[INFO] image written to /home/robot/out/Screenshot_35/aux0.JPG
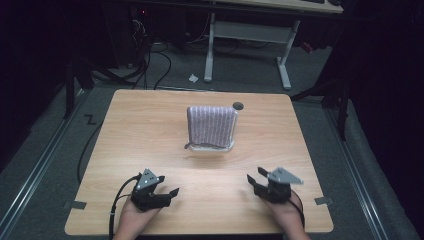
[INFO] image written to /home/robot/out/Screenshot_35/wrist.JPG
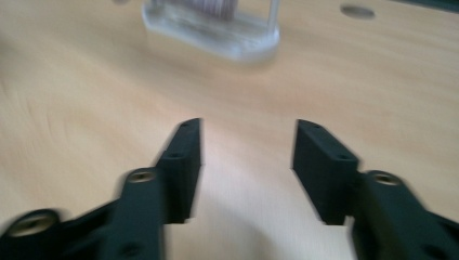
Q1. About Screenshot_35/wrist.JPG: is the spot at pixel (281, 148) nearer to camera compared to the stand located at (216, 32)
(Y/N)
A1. Y.

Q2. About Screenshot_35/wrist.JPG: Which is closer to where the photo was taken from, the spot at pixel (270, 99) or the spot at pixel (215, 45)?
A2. The spot at pixel (270, 99).

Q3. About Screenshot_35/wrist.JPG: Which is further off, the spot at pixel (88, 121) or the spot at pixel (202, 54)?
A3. The spot at pixel (202, 54).

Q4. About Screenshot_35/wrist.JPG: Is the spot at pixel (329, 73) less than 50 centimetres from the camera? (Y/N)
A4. Y.

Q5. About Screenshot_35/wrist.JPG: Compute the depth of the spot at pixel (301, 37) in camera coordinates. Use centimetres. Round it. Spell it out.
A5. Twenty-nine centimetres.

